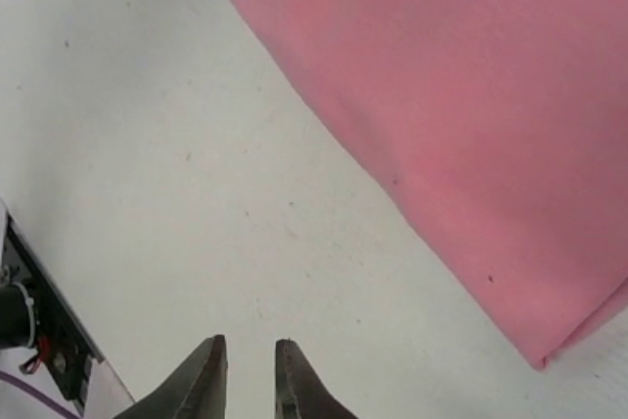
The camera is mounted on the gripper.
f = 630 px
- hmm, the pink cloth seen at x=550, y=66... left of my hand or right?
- right
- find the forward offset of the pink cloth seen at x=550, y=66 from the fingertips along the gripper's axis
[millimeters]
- 110 mm
